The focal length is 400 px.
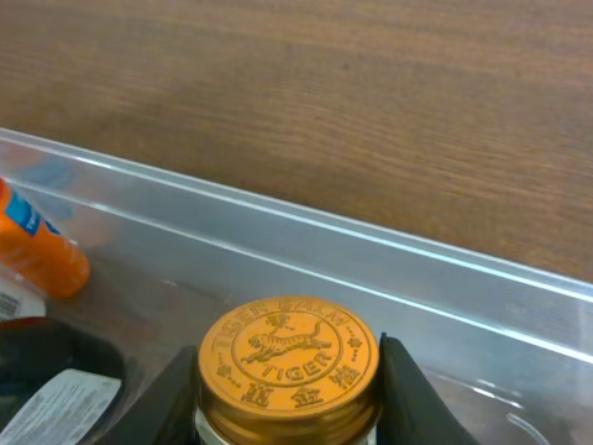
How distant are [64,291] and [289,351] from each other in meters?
0.175

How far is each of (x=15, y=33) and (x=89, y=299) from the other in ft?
0.935

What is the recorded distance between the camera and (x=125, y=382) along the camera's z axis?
7.21 inches

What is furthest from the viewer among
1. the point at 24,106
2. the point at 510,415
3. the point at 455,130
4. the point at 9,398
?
the point at 24,106

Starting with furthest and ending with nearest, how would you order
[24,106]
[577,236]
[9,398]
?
[24,106] → [577,236] → [9,398]

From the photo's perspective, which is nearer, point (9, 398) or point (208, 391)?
point (208, 391)

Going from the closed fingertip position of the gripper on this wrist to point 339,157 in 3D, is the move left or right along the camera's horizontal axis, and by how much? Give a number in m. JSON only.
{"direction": "right", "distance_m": 0.034}

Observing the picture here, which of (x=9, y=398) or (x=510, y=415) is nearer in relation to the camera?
(x=9, y=398)

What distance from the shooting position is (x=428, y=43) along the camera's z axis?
0.303 m

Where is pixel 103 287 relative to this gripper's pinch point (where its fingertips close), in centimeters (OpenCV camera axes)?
(-9.9, 0.1, 11.9)

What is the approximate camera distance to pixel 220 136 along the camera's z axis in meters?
0.266

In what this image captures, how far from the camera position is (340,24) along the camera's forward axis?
1.051 ft

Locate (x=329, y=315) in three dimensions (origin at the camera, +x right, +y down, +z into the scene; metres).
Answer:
(0.007, 0.020, 0.086)

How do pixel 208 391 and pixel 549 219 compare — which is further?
pixel 549 219

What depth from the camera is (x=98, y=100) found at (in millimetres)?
289

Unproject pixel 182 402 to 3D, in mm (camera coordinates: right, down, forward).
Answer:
(-19, 30, 66)

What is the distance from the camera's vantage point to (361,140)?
0.259 meters

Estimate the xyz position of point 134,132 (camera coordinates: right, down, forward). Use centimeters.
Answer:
(-11.3, -6.3, 27.1)

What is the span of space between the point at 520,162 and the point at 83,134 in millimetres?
285

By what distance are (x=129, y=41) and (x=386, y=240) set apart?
30.7cm

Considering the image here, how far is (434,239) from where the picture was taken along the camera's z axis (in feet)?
0.729

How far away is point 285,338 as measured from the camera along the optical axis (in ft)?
0.267

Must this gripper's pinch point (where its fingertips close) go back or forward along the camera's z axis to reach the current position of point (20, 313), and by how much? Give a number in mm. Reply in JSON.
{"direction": "forward", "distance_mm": 85}

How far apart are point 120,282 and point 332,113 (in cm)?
17.2

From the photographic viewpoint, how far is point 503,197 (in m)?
0.234

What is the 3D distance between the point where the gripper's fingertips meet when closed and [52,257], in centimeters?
14.2

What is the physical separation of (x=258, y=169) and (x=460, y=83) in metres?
0.151
